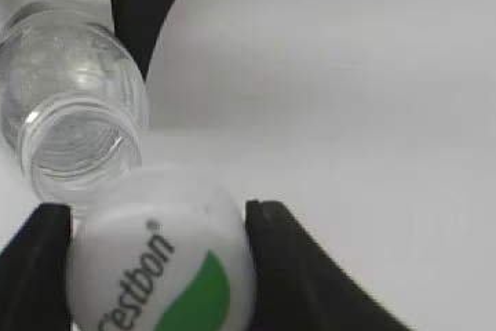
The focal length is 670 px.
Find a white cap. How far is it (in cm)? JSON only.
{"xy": [160, 282], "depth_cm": 10.5}
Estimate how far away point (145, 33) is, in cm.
23.1
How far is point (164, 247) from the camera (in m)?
0.105
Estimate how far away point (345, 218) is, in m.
0.374
